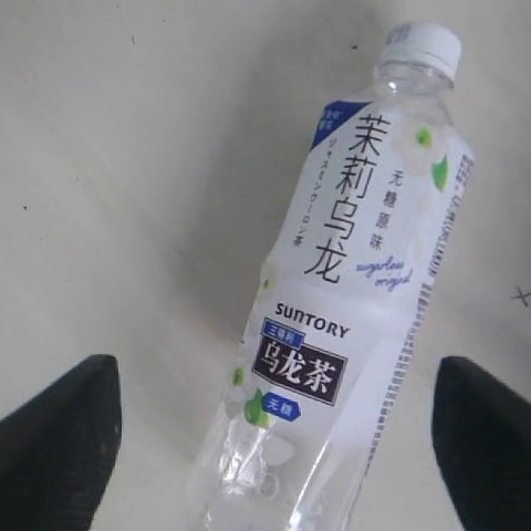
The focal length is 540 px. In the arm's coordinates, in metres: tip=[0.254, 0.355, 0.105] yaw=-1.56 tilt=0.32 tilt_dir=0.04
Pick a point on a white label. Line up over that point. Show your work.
White label: at (350, 288)
Where the gripper would land: (272, 331)
Error right in the picture ≈ 0.025 m
Error up in the picture ≈ 0.017 m
Picture right, in the arm's axes = (cos(yaw), sin(yaw)) = (cos(-1.56), sin(-1.56)) = (0.011, -1.000)
Picture up, in the arm's axes = (-sin(yaw), cos(yaw)) = (1.000, 0.011)
Move = error right * picture right + error up * picture up = 0.025 * (0.011, -1.000) + 0.017 * (1.000, 0.011) = (0.017, -0.025) m
New position = tip + move = (0.254, 0.355) + (0.017, -0.025) = (0.271, 0.330) m
Length of the move = sqrt(0.017^2 + (-0.025)^2) = 0.030 m
Lined up to begin with (within 0.02 m)? 0.030 >= 0.02, so no
